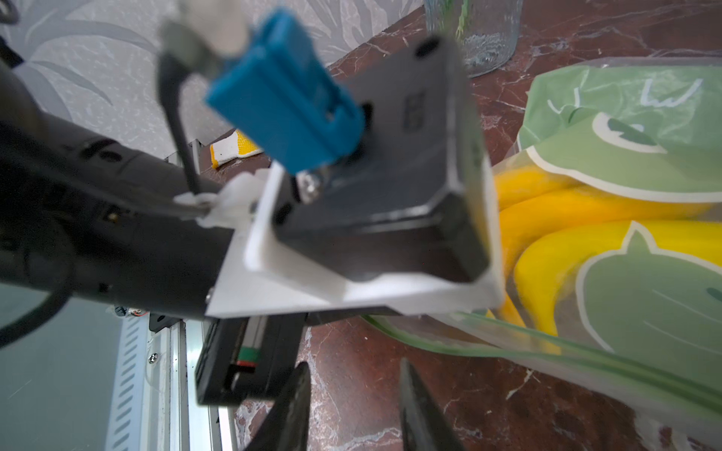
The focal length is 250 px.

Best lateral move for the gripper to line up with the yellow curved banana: right.
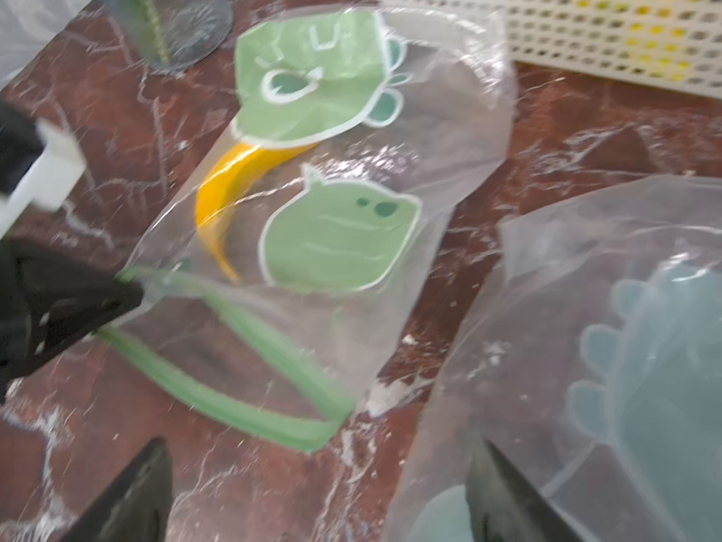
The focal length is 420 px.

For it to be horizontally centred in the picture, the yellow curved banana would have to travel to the right.
